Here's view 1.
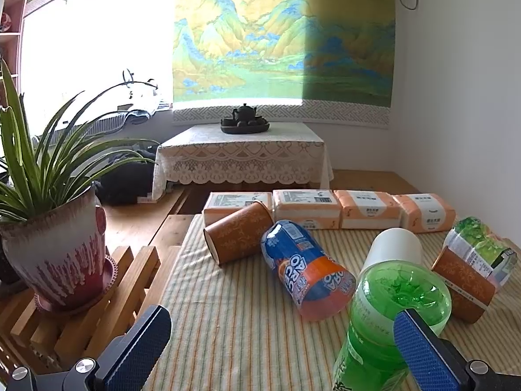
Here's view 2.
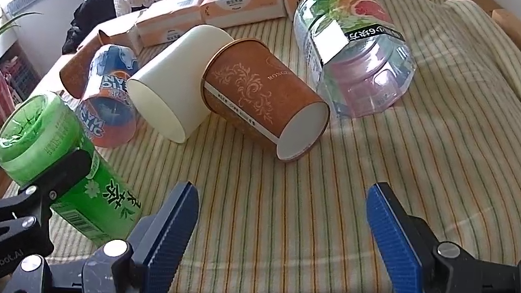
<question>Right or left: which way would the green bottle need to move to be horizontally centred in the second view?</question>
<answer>right</answer>
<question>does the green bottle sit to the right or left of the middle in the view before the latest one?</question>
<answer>right</answer>
